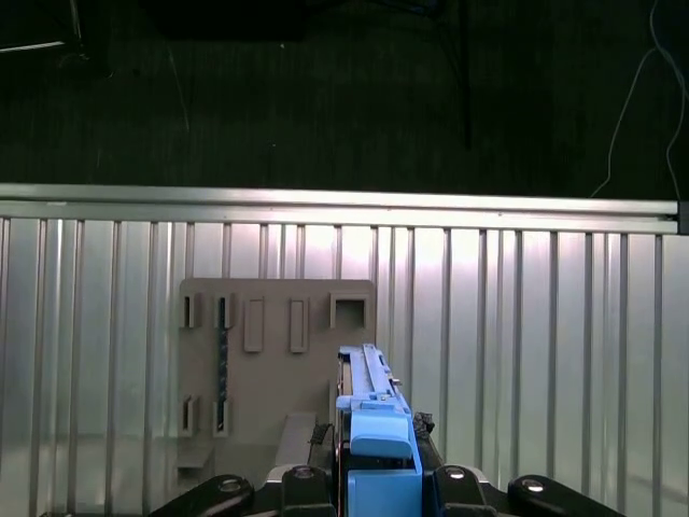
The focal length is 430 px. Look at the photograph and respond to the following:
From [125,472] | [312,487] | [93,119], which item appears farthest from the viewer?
[93,119]

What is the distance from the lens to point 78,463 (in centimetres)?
45.0

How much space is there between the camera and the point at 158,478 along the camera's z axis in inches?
17.77

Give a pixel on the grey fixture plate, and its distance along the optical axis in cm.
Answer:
(273, 360), 44.6 cm

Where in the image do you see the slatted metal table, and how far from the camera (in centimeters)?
[538,323], 46.3 centimeters

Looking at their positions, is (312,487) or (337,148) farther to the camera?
(337,148)

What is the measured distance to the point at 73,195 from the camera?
1.492 ft

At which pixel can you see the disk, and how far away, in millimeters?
(373, 402), 141 millimeters

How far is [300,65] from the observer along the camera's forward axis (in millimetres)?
1278

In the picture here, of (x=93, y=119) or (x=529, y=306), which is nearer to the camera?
(x=529, y=306)

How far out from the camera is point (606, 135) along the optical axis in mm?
1295

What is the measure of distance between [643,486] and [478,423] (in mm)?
195

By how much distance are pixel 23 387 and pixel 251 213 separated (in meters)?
0.306

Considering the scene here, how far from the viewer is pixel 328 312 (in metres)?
0.448

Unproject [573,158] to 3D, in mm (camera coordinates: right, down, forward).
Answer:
(697, -319, 1288)

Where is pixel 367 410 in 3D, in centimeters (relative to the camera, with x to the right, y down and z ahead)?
(0.7, 4.7, 13.5)

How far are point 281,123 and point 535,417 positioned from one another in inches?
42.46

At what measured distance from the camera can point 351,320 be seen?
44.9 cm

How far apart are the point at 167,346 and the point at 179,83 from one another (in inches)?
42.51

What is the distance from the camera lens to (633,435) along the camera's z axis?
1.517 feet
